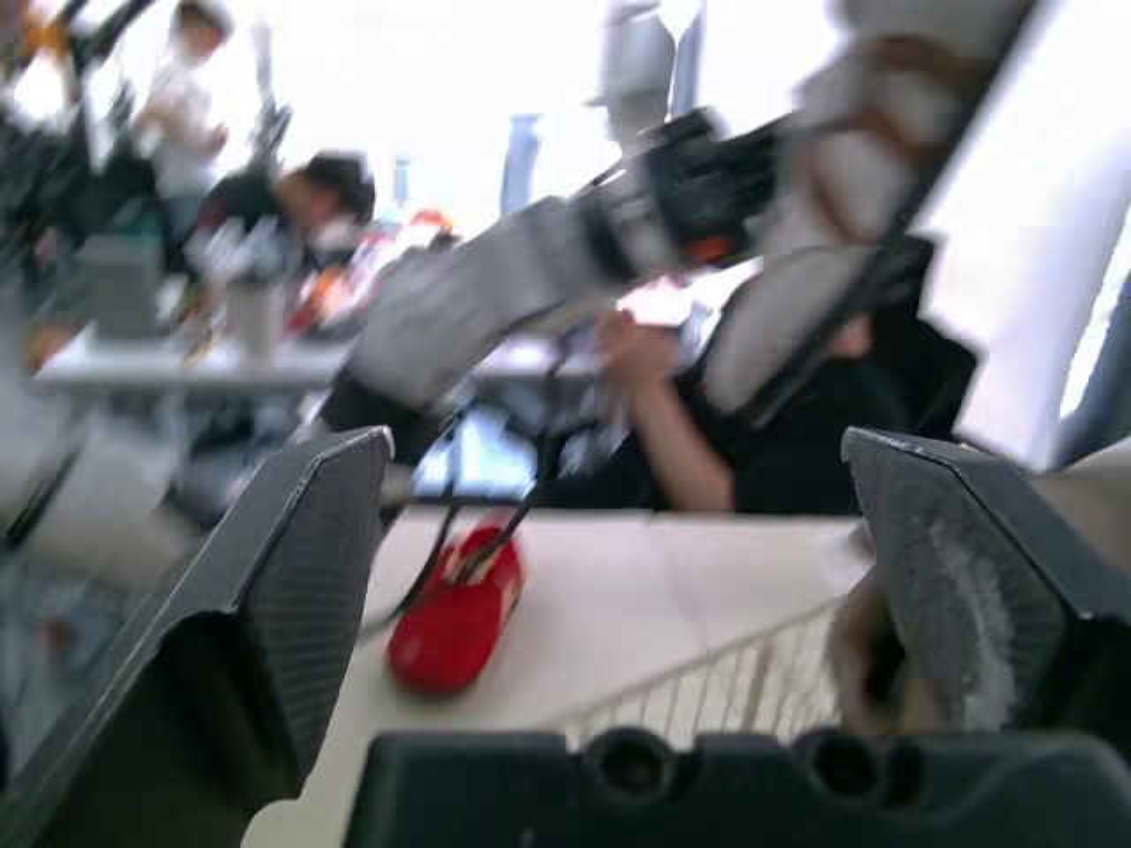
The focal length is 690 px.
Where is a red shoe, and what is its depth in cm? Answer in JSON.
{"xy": [442, 645], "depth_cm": 50.1}
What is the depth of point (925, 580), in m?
0.081
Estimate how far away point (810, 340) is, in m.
0.258
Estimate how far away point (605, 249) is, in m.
0.286
